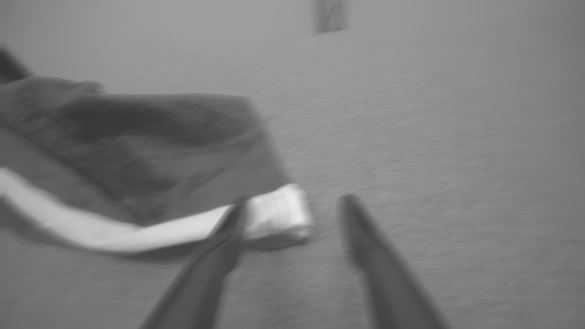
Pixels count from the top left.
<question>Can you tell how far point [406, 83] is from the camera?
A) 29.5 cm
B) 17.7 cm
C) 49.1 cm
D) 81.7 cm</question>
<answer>B) 17.7 cm</answer>
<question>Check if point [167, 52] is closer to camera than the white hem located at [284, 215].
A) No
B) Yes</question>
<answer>A) No</answer>
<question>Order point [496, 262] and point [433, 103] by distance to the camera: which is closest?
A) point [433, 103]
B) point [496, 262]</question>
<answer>B) point [496, 262]</answer>
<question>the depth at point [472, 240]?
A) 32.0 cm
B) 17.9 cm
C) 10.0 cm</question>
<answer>C) 10.0 cm</answer>
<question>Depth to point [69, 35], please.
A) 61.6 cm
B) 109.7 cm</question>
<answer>A) 61.6 cm</answer>
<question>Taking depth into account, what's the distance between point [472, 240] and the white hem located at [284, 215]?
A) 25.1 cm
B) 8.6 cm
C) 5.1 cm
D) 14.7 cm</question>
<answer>B) 8.6 cm</answer>
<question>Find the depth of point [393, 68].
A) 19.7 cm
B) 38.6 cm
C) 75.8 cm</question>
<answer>A) 19.7 cm</answer>
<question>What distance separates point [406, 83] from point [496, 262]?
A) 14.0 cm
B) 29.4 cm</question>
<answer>A) 14.0 cm</answer>
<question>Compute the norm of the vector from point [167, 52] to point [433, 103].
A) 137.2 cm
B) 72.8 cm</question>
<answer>B) 72.8 cm</answer>
